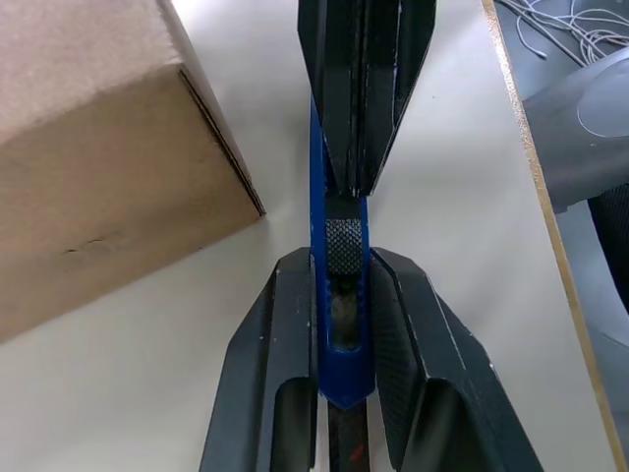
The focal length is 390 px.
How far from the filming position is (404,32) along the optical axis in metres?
0.081

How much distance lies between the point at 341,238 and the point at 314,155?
2.6cm

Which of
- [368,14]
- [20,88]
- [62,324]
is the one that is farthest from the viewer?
[62,324]

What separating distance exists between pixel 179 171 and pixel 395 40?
5.2 centimetres

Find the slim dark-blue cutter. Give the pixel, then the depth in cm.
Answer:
(338, 296), 8.9 cm

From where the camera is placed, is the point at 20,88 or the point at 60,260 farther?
the point at 60,260

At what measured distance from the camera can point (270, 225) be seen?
0.378 ft

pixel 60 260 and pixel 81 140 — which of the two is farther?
pixel 60 260

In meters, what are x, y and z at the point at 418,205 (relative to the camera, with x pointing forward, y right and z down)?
(0.115, 0.031, -0.010)

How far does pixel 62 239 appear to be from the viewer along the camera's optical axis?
0.073 meters

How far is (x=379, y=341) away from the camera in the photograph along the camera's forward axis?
78 millimetres

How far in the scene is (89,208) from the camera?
0.068 meters

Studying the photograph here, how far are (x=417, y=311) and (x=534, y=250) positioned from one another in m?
0.061

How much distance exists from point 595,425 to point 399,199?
0.074 meters

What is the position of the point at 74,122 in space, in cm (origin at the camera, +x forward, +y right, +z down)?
(5.3, -3.3, -1.6)

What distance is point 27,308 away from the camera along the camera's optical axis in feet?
0.321

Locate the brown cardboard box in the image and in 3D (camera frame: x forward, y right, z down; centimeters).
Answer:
(88,167), at (6.0, -3.5, -1.1)

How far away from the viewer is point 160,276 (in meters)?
0.116

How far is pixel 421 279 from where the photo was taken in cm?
7.6
